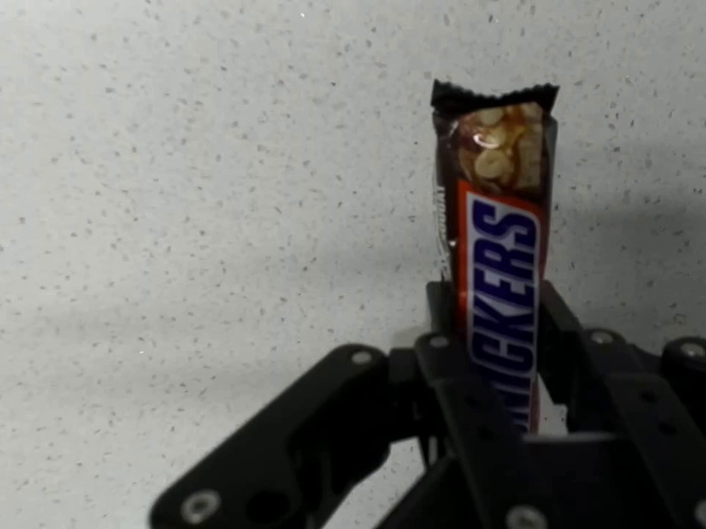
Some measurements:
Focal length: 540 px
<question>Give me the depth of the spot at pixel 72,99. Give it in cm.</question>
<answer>roughly 24.8 cm</answer>
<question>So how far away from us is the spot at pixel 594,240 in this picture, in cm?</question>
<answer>roughly 23.7 cm</answer>
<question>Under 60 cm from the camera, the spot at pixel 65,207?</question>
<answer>yes</answer>
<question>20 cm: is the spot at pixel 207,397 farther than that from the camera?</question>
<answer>yes</answer>
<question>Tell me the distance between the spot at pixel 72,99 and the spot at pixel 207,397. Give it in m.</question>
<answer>roughly 0.159 m</answer>
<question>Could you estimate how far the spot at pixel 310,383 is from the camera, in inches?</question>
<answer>roughly 4.4 in</answer>
